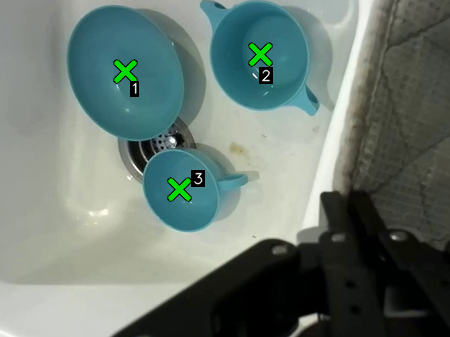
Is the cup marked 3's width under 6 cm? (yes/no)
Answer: no
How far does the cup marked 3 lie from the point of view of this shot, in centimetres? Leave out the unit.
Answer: 50.7
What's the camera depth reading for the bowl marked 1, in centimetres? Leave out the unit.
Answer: 48.0
